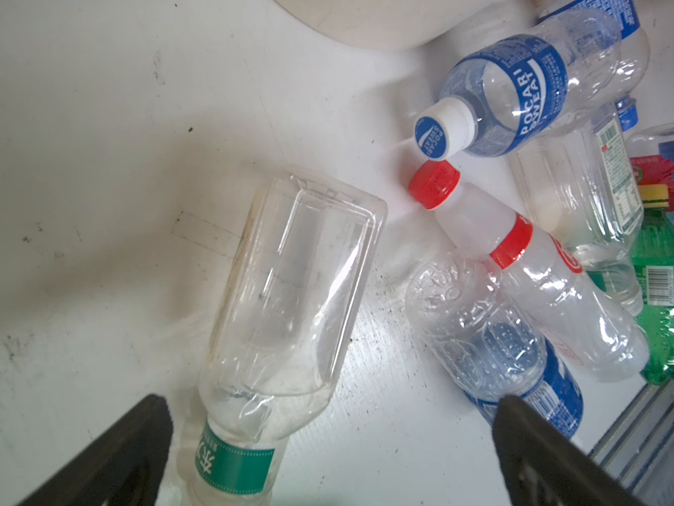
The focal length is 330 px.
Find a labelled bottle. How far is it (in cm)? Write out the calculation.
Location: (538, 74)
Endpoints: (496, 42), (540, 131)
Size in pixels = √((540 - 496)² + (131 - 42)²) = 99 px
Actual size ≈ 5.6 cm
Depth = focal length · actual size / size in pixels = 330 · 5.6 / 99 = 18.7 cm
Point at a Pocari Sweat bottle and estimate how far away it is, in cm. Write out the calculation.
Location: (498, 358)
Endpoints: (454, 380), (531, 327)
Size in pixels = √((531 - 454)² + (380 - 327)²) = 93 px
Actual size ≈ 5.4 cm
Depth = focal length · actual size / size in pixels = 330 · 5.4 / 93 = 19.2 cm
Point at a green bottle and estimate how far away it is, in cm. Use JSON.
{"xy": [664, 257], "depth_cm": 27.7}
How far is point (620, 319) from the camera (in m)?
0.23
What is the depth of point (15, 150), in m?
0.14
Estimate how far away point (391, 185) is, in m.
0.22
